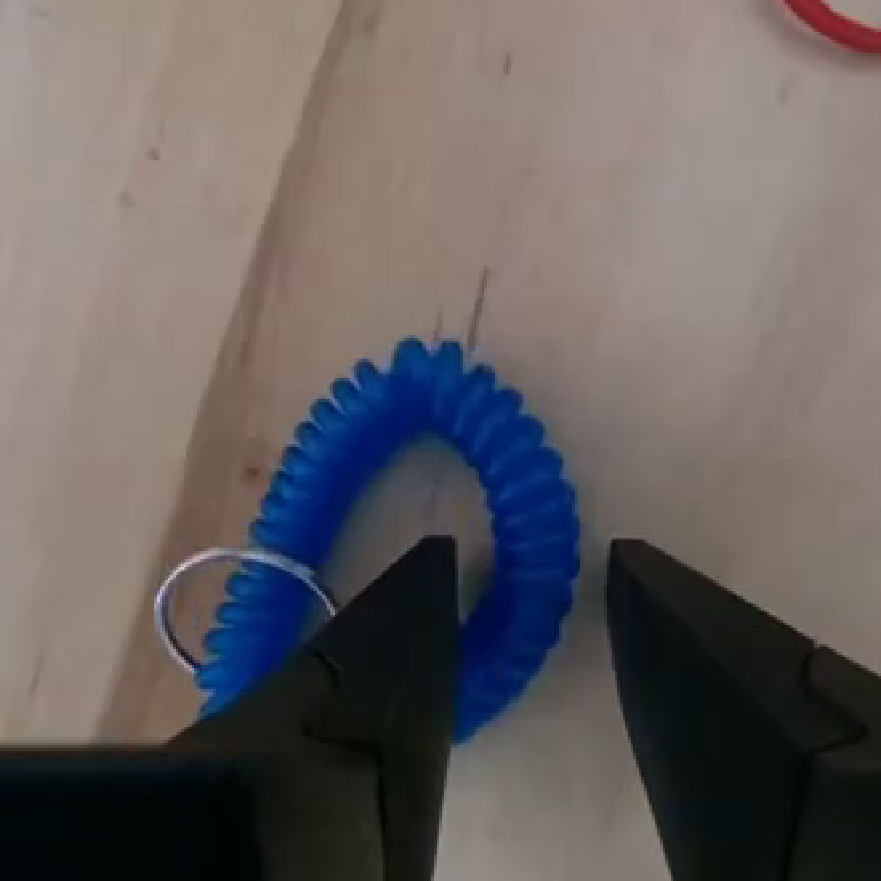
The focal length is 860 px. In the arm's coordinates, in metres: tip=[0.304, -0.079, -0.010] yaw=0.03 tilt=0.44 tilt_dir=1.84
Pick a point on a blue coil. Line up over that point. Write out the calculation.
Blue coil: at (448, 520)
Going straight down, the gripper lands at: (539, 584)
Gap right in the image ≈ -0.012 m
Gap up in the image ≈ 0.008 m
Image right, in the arm's axes = (cos(yaw), sin(yaw)) = (cos(0.03), sin(0.03)) = (1.000, 0.030)
Image up, in the arm's axes = (-sin(yaw), cos(yaw)) = (-0.030, 1.000)
Move = gap right × image right + gap up × image up = -0.012 × (1.000, 0.030) + 0.008 × (-0.030, 1.000) = (-0.012, 0.008) m
Goal = tip + move = (0.304, -0.079) + (-0.012, 0.008) = (0.292, -0.071) m
Distance to move = √((-0.012)² + 0.008²) = 0.014 m
Already lined up (within 0.02 m)? 0.014 < 0.02, so yes
